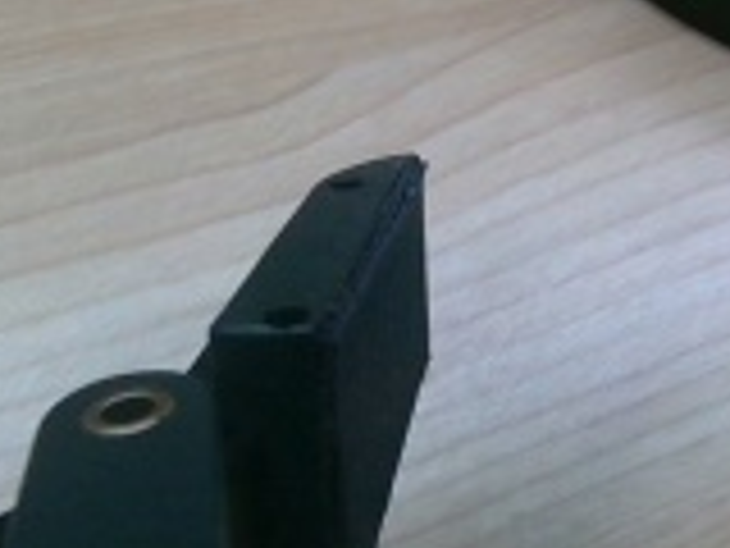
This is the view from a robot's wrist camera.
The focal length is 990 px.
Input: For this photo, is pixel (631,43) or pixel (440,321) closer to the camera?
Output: Of pixel (440,321) and pixel (631,43), the one nearer the lens is pixel (440,321).
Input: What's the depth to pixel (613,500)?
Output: Relative to the camera, pixel (613,500) sits at a depth of 13 centimeters.
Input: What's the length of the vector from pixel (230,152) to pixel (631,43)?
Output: The real-world distance between pixel (230,152) and pixel (631,43) is approximately 7 centimeters.
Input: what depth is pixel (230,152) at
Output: The estimated depth of pixel (230,152) from the camera is 16 centimeters.
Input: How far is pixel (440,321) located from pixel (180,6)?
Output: The distance separating pixel (440,321) and pixel (180,6) is roughly 7 centimeters.
